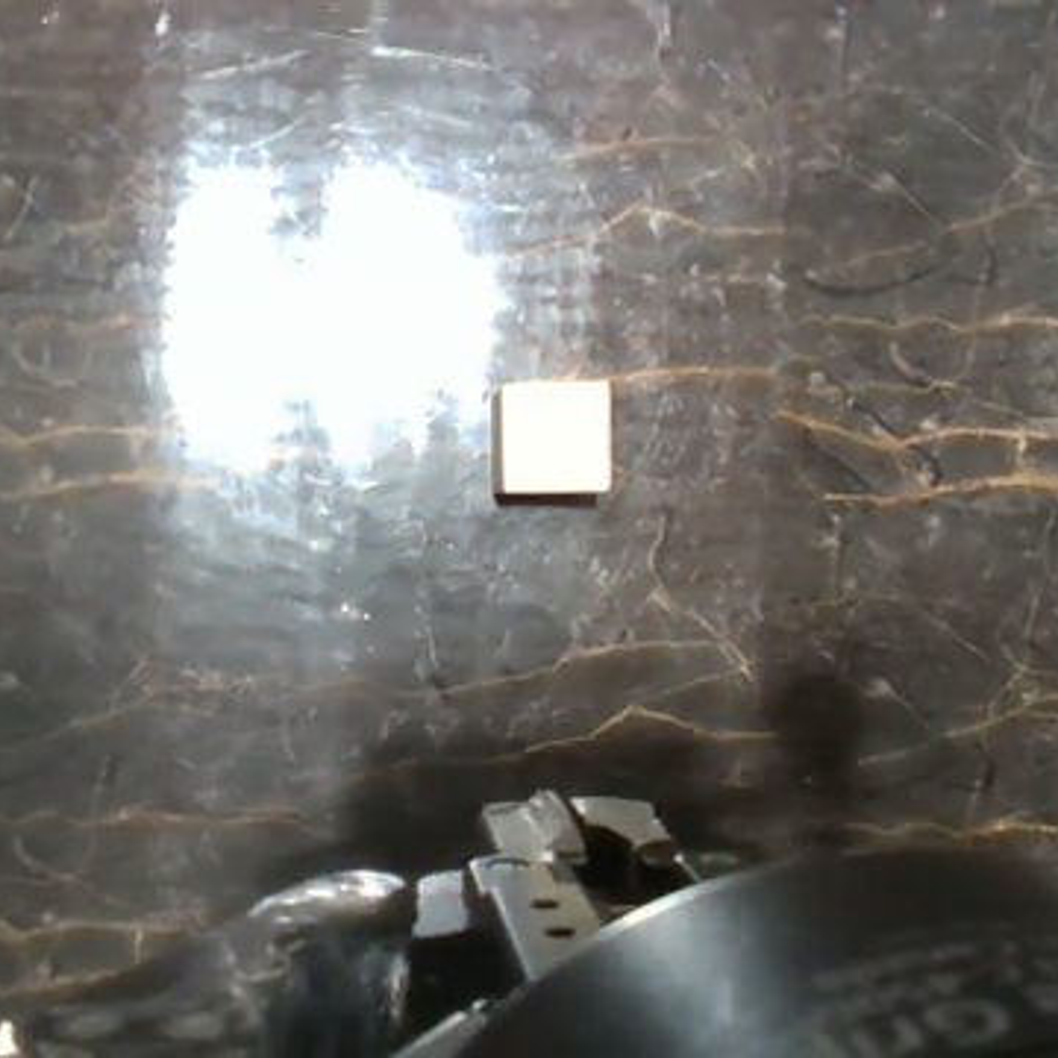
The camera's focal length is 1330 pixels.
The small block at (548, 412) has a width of 3.1 centimeters.
